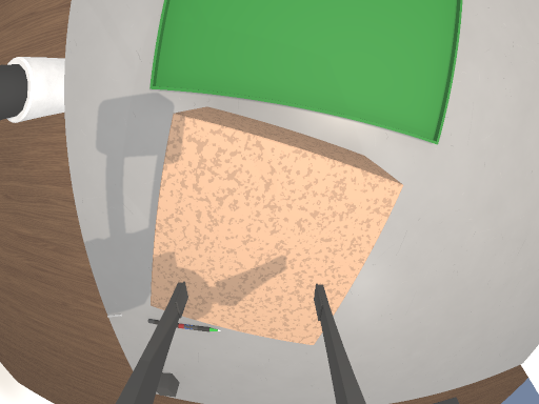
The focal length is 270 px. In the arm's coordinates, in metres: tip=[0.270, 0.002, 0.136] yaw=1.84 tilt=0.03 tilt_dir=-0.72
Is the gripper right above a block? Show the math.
Block: at (167, 385)
Where the gripper would land: (255, 248)
Offset right in the picture ≈ -0.183 m
Offset up in the picture ≈ -0.377 m
Picture right, in the arm's axes = (cos(yaw), sin(yaw)) = (cos(1.84), sin(1.84)) = (-0.266, 0.964)
Picture up, in the arm's axes = (-sin(yaw), cos(yaw)) = (-0.964, -0.266)
Move = offset right × picture right + offset up × picture up = -0.183 × (-0.266, 0.964) + (-0.377) × (-0.964, -0.266) = (0.412, -0.076) m
New position = tip + move = (0.270, 0.002) + (0.412, -0.076) = (0.682, -0.074) m
Length of the move = √(0.412² + (-0.076)²) = 0.419 m
Lined up (within 0.02 m)? 0.419 ≥ 0.02, so no
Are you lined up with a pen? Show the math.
Pen: at (187, 326)
Where the gripper would land: (255, 248)
Offset right in the picture ≈ -0.112 m
Offset up in the picture ≈ -0.207 m
Picture right, in the arm's axes = (cos(yaw), sin(yaw)) = (cos(1.84), sin(1.84)) = (-0.266, 0.964)
Picture up, in the arm's axes = (-sin(yaw), cos(yaw)) = (-0.964, -0.266)
Move = offset right × picture right + offset up × picture up = -0.112 × (-0.266, 0.964) + (-0.207) × (-0.964, -0.266) = (0.229, -0.053) m
New position = tip + move = (0.270, 0.002) + (0.229, -0.053) = (0.499, -0.051) m
Length of the move = √(0.229² + (-0.053)²) = 0.235 m
Lined up (within 0.02 m)? 0.235 ≥ 0.02, so no
